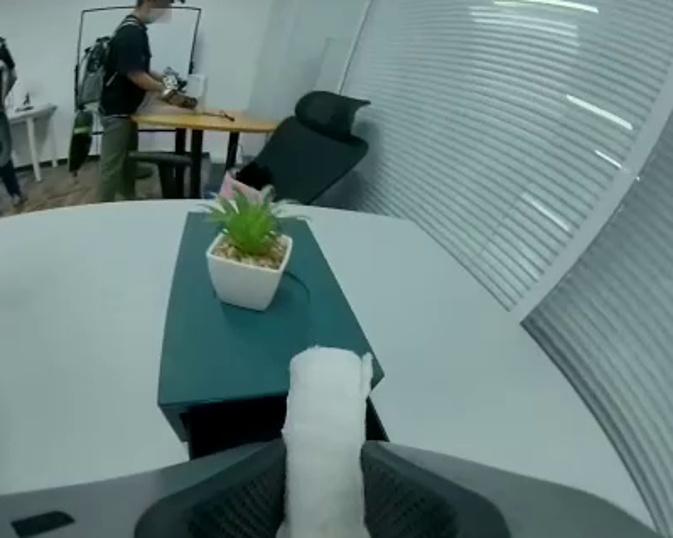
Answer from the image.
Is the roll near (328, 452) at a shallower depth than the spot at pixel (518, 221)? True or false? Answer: true
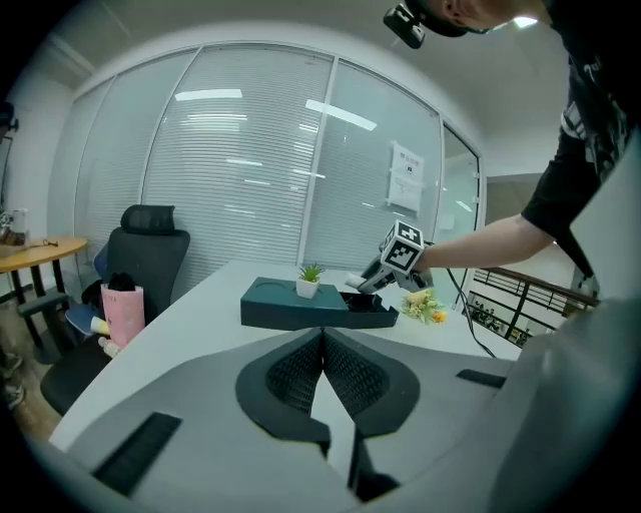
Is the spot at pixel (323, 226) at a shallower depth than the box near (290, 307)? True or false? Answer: false
